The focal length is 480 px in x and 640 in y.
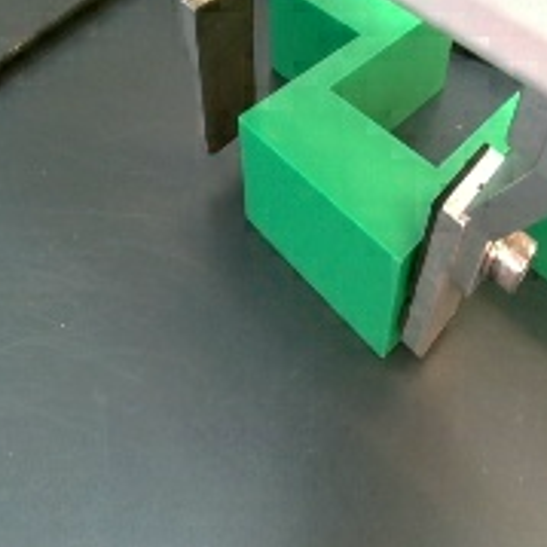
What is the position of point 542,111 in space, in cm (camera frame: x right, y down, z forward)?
(5.2, -2.3, 9.2)

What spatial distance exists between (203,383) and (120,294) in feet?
0.12

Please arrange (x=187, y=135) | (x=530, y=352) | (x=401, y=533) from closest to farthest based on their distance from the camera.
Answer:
(x=401, y=533) < (x=530, y=352) < (x=187, y=135)

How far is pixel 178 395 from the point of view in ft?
0.43

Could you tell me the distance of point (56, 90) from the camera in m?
0.21

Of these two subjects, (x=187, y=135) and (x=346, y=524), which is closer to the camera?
(x=346, y=524)

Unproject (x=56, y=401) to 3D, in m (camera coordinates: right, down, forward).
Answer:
(-0.059, 0.026, 0.130)

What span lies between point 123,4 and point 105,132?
3.33 inches

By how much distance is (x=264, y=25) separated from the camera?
0.772 feet

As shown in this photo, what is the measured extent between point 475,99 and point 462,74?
14 millimetres

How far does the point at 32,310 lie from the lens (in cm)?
14.8

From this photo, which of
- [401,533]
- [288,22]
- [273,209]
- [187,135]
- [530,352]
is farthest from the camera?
[288,22]

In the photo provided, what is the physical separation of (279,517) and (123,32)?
0.640ft

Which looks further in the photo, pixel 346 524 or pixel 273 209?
pixel 273 209

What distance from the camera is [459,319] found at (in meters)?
0.14

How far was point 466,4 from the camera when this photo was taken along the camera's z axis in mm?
69

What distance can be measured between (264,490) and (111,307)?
6.5 centimetres

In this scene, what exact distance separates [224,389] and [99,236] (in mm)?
65

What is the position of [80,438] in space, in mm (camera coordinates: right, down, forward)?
(-50, 33, 124)

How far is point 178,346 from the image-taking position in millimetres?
139

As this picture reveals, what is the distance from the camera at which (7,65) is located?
0.22 meters

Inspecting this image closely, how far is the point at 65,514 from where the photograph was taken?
11.4cm

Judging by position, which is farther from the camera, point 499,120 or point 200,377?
point 499,120
